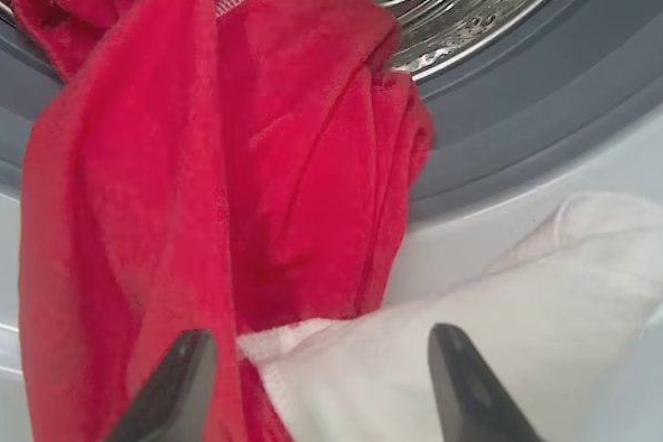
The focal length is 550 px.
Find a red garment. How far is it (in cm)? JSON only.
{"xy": [173, 203], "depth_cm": 14.5}
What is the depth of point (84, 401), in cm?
16.6
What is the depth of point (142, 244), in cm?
15.4
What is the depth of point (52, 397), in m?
0.167
